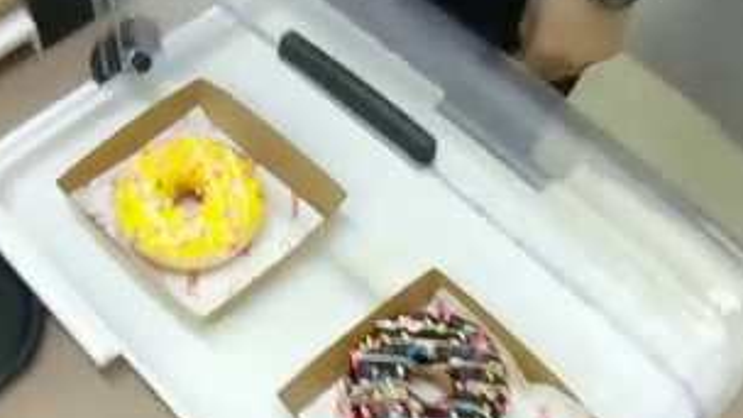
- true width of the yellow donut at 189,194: 92 mm
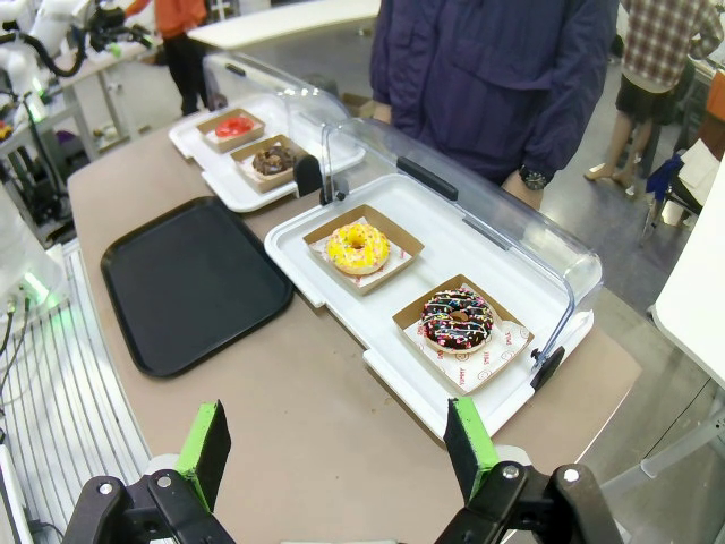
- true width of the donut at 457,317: 93 mm
